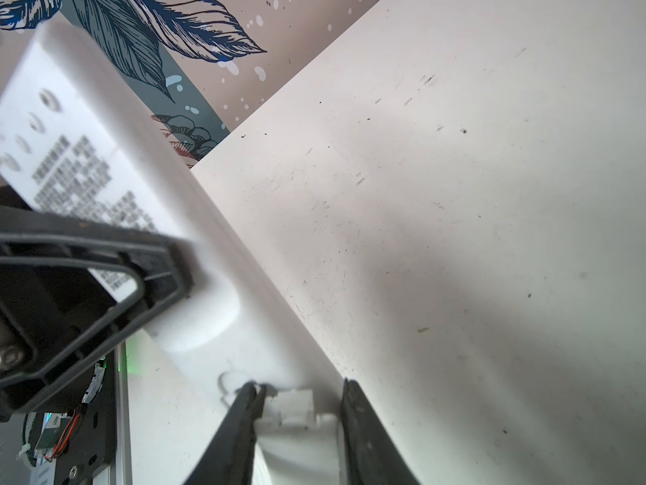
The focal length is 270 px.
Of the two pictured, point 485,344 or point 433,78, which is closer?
point 485,344

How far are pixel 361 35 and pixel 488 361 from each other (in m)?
0.477

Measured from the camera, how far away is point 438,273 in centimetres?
22.9

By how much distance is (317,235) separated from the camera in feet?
0.959

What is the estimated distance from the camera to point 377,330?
22.5cm

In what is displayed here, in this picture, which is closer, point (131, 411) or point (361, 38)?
point (131, 411)

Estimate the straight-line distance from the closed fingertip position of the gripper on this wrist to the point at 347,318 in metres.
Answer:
0.147

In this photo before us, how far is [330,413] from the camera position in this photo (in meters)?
0.091

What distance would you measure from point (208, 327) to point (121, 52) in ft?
1.661

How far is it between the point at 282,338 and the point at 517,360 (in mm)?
175

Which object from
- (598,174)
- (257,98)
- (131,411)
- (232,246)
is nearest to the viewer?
(232,246)

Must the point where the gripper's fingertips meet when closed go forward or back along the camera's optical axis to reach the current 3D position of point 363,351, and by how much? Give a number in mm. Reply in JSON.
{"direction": "forward", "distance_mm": 127}

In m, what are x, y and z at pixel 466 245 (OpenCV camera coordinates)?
(0.115, 0.002, 0.232)

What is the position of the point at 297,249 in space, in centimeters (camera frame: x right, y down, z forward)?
(-2.9, 0.7, 29.3)

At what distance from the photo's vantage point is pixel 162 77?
43.2cm

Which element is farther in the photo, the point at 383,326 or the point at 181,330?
the point at 383,326

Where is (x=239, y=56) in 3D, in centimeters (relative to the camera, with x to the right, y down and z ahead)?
(-15.4, -31.5, 47.8)

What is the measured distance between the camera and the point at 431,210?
258mm

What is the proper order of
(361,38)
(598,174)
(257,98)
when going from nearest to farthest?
1. (598,174)
2. (361,38)
3. (257,98)

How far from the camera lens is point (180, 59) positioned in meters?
0.432

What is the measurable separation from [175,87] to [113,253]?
0.499 m

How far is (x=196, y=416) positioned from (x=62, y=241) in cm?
24.0

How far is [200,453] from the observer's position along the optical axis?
0.229m

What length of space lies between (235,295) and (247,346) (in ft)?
0.056

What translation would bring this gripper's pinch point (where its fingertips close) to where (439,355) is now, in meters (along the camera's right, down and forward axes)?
(0.090, 0.025, 0.108)

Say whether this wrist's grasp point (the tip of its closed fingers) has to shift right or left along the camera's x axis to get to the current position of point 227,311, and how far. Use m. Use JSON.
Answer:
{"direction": "left", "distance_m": 0.019}

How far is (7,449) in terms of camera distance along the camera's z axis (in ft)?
1.010
